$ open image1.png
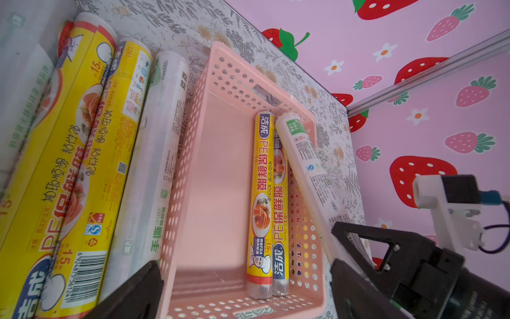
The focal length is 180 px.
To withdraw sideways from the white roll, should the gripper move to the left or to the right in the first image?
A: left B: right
B
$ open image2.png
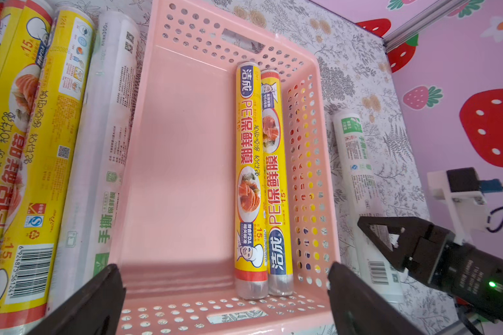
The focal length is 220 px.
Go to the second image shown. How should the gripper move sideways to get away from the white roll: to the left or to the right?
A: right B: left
B
